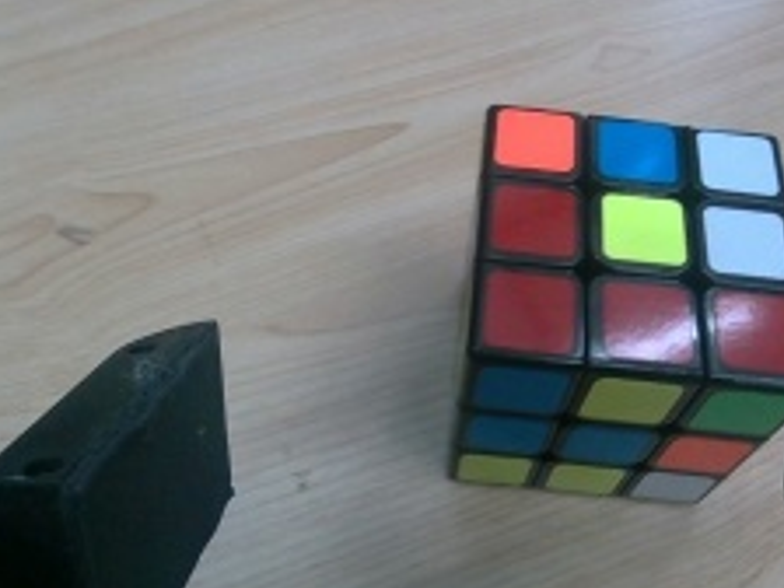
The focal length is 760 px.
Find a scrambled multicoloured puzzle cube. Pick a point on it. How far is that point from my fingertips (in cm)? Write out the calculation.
Where the fingertips would meet: pixel (505, 398), depth: about 11.4 cm
Scrambled multicoloured puzzle cube: pixel (638, 341), depth: about 12.1 cm
Ahead = object depth - fingertip depth = 12.1 - 11.4 = 0.7 cm
Right of the fingertips: about 2.2 cm
Down from the fingertips: about -0.8 cm
Straight-line distance = sqrt(ahead^2 + right^2 + down^2) = sqrt(0.7^2 + 2.2^2 + (-0.8)^2) = 2.4 cm
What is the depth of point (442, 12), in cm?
24.3
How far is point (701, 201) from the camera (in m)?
0.136
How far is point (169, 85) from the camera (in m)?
0.221
